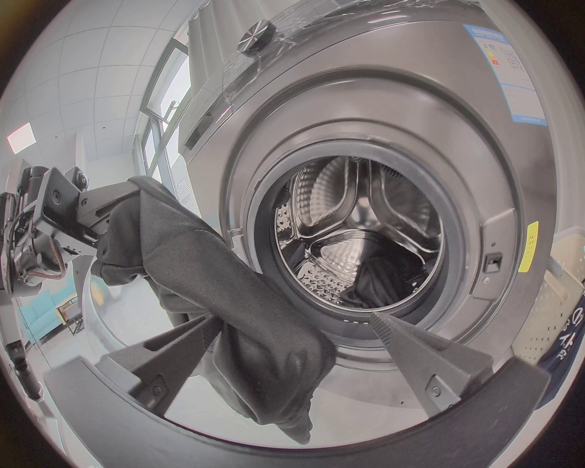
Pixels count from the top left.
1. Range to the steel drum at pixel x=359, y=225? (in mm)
439 mm
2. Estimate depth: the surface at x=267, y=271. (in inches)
11.7 in
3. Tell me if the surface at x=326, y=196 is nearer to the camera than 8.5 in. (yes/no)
no
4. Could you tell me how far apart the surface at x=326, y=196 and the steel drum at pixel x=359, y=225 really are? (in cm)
13.3 cm
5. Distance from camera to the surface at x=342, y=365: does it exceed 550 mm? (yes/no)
no
